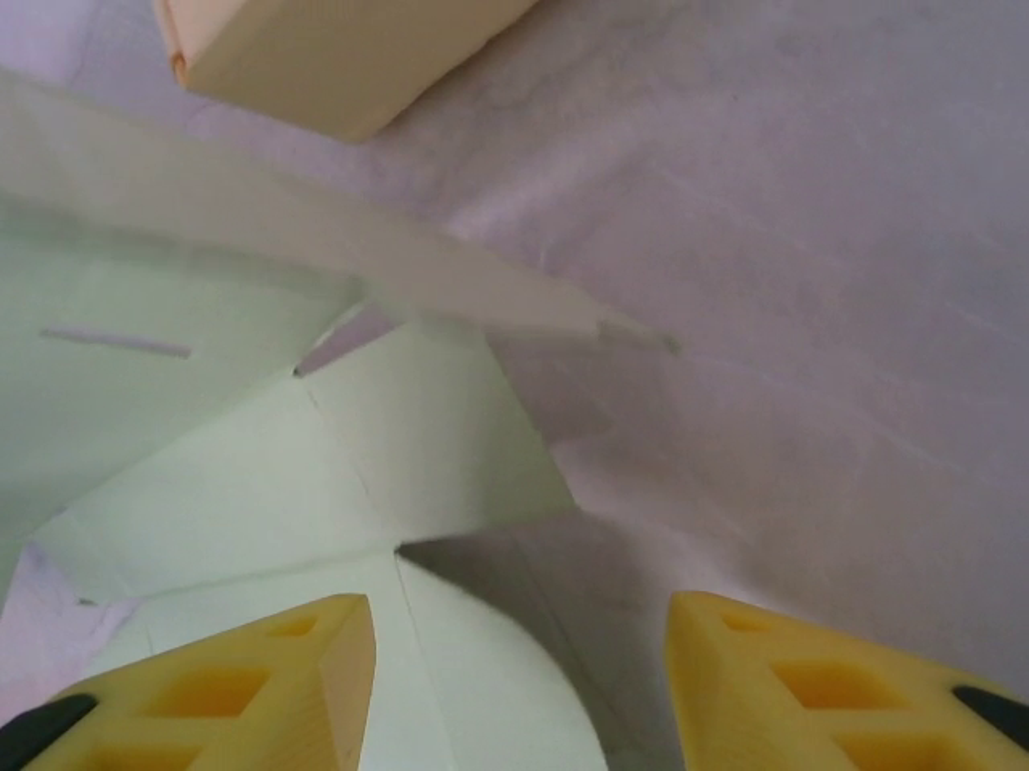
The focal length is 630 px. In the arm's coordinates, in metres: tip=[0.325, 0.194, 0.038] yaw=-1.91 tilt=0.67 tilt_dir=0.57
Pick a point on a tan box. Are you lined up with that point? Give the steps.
Tan box: at (322, 57)
Going straight down, the gripper lands at: (597, 568)
Gap right in the picture ~ -0.033 m
Gap up in the picture ~ 0.089 m
Picture right, in the arm's axes = (cos(yaw), sin(yaw)) = (cos(-1.91), sin(-1.91)) = (-0.333, -0.943)
Picture up, in the arm's axes = (-sin(yaw), cos(yaw)) = (0.943, -0.333)
Move = gap right * picture right + gap up * picture up = -0.033 * (-0.333, -0.943) + 0.089 * (0.943, -0.333) = (0.095, 0.001) m
New position = tip + move = (0.325, 0.194) + (0.095, 0.001) = (0.420, 0.195) m
Length of the move = sqrt(0.095**2 + 0.001**2) = 0.095 m
Lined up (within 0.02 m)? 0.095 >= 0.02, so no
